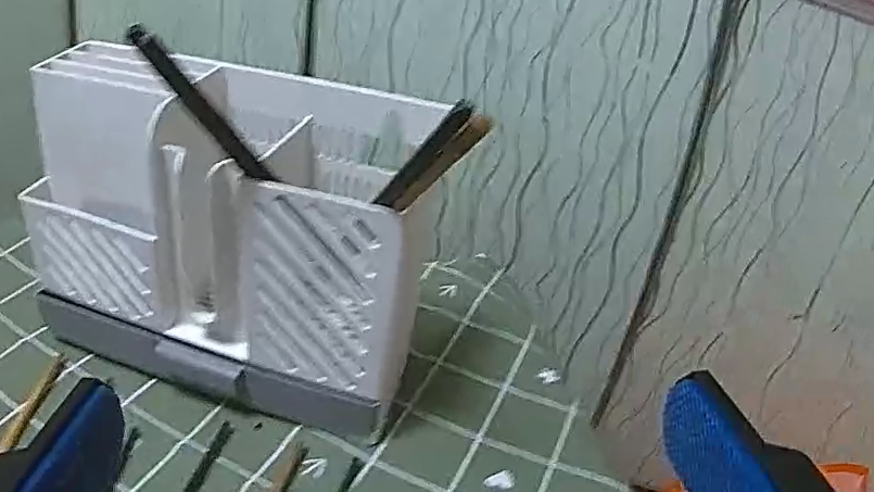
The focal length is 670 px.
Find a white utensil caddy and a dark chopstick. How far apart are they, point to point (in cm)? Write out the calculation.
White utensil caddy: at (277, 299), depth ≈ 34.1 cm
Dark chopstick: at (211, 117), depth ≈ 28.3 cm
Offset across the image ≈ 8.9 cm
Depth offset = 34.1 - 28.3 = 5.8 cm
Distance = √(offset across the image² + depth offset²) = √(8.9² + 5.8²) = 10.6 cm
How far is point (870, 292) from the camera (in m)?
0.563
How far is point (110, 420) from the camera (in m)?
0.100
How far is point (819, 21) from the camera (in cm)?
50.1
